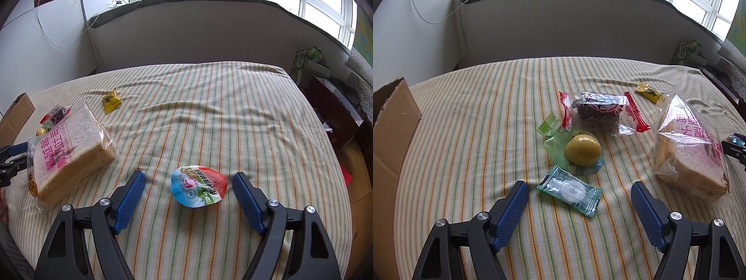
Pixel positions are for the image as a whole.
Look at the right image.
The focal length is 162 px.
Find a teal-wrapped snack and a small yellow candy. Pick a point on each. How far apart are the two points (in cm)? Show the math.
Teal-wrapped snack: at (569, 194), depth ≈ 11.2 cm
Small yellow candy: at (650, 92), depth ≈ 20.9 cm
Difference across the image ≈ 15.1 cm
Depth difference = 20.9 - 11.2 = 9.7 cm
Straight-line distance = √(difference across the image² + depth difference²) = √(15.1² + 9.7²) = 17.9 cm
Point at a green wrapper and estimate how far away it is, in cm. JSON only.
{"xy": [580, 151], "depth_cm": 12.4}
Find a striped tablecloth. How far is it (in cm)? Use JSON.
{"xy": [478, 123], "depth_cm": 14.4}
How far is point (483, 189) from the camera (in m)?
0.105
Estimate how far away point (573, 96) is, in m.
0.161
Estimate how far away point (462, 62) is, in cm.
51.0
